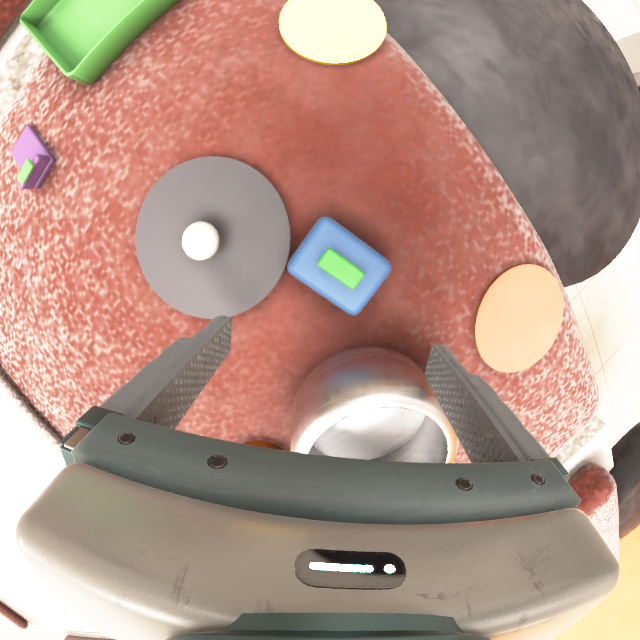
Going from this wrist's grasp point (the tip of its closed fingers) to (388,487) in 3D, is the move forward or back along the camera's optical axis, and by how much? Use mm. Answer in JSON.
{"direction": "back", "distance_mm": 141}

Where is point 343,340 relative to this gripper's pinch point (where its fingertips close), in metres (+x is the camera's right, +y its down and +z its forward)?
(0.011, -0.002, 0.046)

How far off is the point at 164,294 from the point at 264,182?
112 mm

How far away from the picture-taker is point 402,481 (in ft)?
0.224

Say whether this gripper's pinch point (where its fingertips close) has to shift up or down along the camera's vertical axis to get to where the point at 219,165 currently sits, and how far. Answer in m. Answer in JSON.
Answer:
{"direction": "up", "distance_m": 0.126}

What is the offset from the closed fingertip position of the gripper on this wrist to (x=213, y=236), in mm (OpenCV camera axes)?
(-76, -72, -6)

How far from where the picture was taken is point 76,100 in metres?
0.179

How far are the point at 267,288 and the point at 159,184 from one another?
11.3 centimetres

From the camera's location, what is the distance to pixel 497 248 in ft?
0.766

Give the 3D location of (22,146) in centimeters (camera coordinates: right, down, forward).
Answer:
(-26.8, -15.6, 17.9)

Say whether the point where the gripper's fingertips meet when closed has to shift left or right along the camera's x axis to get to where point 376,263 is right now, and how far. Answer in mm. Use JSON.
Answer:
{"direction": "right", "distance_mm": 30}

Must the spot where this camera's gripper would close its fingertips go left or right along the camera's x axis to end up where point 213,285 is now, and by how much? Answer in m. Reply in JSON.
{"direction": "left", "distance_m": 0.085}

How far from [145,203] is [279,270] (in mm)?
115

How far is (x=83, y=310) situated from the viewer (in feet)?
0.781

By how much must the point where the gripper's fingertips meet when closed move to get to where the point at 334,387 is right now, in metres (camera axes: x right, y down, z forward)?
(0.002, 0.026, 0.002)

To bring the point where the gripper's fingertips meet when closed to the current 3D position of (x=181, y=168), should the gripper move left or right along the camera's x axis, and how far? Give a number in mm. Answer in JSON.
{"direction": "left", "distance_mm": 106}

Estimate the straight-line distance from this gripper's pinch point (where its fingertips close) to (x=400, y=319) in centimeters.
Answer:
7.2

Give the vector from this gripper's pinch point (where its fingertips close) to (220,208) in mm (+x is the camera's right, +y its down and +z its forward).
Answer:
(-77, -96, 7)

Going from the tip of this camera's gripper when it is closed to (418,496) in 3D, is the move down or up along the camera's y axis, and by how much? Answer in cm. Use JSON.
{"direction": "down", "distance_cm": 2.1}

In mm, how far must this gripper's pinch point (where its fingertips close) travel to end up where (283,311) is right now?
56
